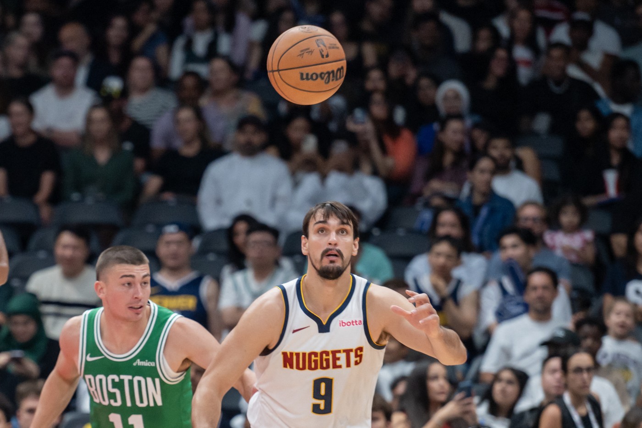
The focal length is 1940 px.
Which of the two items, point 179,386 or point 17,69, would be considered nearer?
point 179,386

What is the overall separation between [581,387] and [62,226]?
6.27 metres

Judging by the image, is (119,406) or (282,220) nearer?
(119,406)

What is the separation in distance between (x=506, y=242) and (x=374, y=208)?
292 centimetres

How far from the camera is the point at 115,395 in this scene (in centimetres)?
1085

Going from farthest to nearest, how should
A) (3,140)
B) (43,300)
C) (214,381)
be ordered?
1. (3,140)
2. (43,300)
3. (214,381)

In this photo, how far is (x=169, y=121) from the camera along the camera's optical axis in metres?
22.1

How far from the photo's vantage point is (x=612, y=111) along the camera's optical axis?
22.5m

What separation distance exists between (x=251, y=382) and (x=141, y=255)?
0.96 meters

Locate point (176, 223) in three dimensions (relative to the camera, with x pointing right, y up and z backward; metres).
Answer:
(-1.42, -0.09, -19.11)

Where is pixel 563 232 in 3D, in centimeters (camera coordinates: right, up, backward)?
(244, -19, -1950)

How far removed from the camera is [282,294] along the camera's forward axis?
1032 centimetres

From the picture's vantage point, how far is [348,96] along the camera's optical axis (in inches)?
907

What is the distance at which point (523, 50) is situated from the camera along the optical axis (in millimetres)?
23812

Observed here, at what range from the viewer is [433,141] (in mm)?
21797

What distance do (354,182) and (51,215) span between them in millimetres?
3318

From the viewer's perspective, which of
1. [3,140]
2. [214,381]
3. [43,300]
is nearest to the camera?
[214,381]

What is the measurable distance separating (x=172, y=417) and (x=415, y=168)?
439 inches

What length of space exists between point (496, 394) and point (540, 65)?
9026mm

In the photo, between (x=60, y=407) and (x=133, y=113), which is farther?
(x=133, y=113)

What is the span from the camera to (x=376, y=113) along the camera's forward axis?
21594 millimetres

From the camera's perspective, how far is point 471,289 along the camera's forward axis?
17.6 m

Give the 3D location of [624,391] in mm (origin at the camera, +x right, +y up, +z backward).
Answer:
(2531, -1481, -16203)
